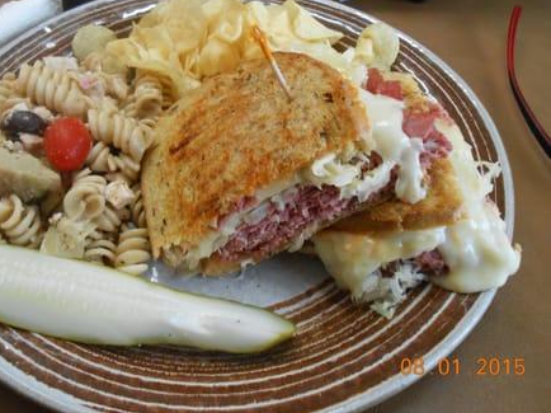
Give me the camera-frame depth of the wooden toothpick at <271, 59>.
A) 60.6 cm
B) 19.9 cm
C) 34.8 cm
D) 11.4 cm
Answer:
C)
